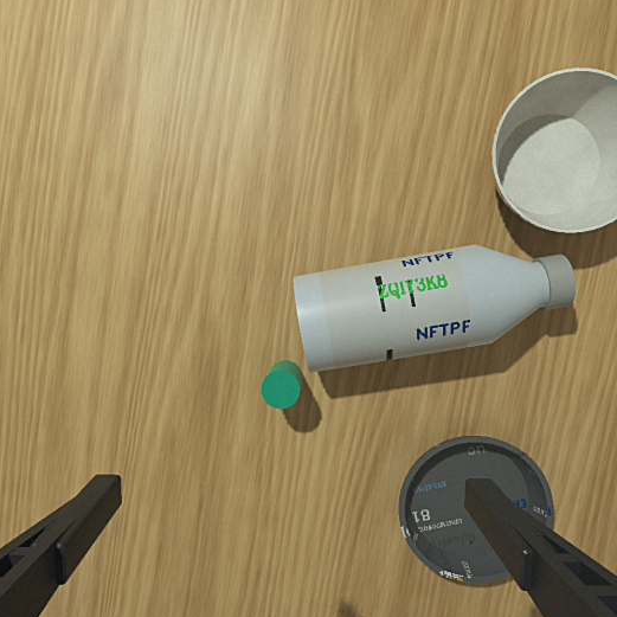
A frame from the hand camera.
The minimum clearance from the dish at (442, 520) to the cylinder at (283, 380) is 3.3in.
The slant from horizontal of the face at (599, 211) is 71°.
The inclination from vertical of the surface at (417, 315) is 83°.
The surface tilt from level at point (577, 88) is 71°.
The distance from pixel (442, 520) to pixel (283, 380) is 5.7in.
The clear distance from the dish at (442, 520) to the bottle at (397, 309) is 2.2in.
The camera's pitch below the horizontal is 86°.
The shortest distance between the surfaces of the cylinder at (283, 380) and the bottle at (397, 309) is 0.3in.
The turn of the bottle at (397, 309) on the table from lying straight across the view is 10°.
